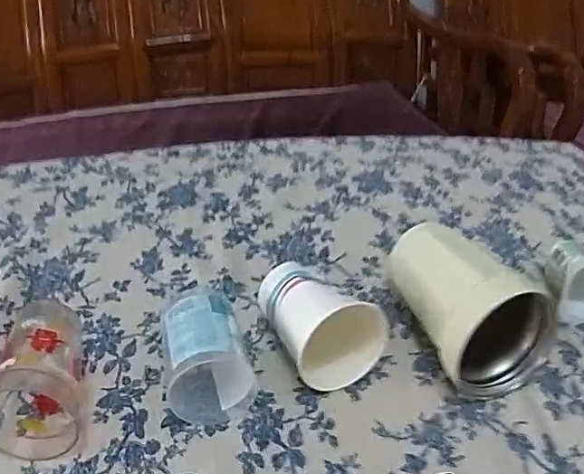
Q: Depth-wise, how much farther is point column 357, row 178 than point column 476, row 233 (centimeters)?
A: roughly 9.8 centimetres
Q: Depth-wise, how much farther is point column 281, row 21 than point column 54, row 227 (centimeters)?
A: roughly 76.4 centimetres
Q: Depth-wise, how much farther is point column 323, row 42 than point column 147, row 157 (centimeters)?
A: roughly 63.3 centimetres
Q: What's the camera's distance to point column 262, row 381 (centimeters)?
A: roughly 39.0 centimetres
